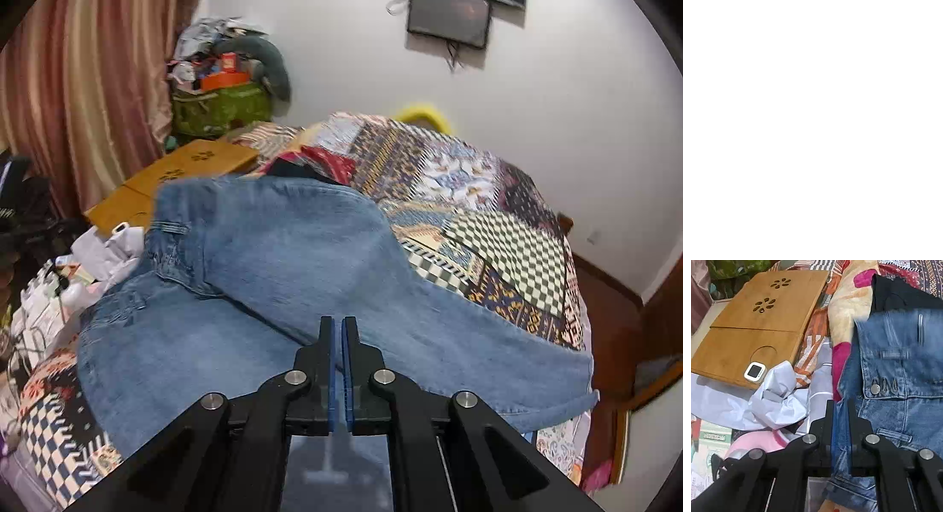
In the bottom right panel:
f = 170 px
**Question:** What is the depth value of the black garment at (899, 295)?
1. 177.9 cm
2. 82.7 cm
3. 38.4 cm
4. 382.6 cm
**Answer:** 3. 38.4 cm

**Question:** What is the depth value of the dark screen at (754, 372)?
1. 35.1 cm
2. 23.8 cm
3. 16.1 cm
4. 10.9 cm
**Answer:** 1. 35.1 cm

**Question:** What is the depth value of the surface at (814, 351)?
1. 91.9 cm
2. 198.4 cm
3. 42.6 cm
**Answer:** 3. 42.6 cm

